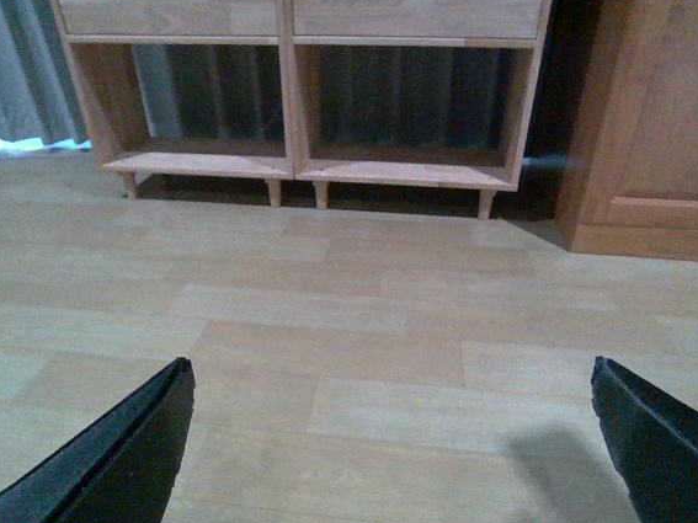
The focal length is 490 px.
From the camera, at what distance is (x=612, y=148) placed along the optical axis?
1.040m

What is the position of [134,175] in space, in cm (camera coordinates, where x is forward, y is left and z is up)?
(141.0, 61.7, 24.8)

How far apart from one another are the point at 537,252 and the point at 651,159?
0.305m

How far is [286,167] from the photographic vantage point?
1361 millimetres

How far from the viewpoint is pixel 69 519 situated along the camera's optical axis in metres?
0.063

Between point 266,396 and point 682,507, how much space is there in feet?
2.446

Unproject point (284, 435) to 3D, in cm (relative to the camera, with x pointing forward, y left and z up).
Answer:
(71.2, 9.4, -25.4)

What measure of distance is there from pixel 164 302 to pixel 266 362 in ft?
0.939

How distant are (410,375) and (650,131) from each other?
725 mm

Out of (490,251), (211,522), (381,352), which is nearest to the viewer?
(211,522)

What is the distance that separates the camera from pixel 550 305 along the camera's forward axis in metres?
0.977

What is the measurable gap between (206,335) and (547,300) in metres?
0.673

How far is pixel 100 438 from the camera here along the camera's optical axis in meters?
0.074

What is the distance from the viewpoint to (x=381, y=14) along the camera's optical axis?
1050mm

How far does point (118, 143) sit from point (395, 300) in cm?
99.7

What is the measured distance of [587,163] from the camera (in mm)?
1092

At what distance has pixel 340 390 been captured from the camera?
2.570 ft

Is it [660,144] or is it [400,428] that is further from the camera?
[660,144]

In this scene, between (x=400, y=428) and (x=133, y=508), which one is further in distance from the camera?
(x=400, y=428)

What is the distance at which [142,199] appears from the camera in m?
1.397

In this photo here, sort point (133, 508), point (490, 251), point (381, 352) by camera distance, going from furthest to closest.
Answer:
point (490, 251)
point (381, 352)
point (133, 508)

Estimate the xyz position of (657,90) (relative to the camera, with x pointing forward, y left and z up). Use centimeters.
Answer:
(97.1, -61.6, 34.1)

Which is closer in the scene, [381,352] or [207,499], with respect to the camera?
[207,499]
